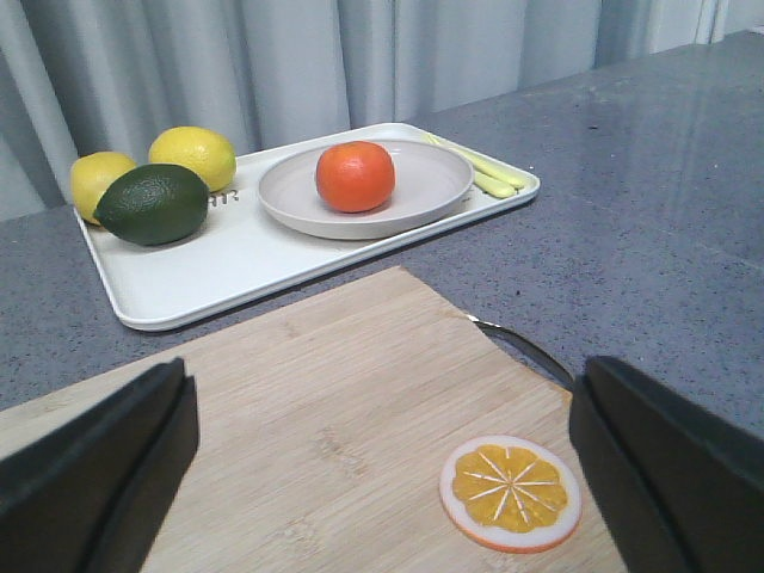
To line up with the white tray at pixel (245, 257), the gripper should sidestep left.
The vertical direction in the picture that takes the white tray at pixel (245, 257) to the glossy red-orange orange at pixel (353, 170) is up.
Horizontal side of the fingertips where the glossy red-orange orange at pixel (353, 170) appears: left
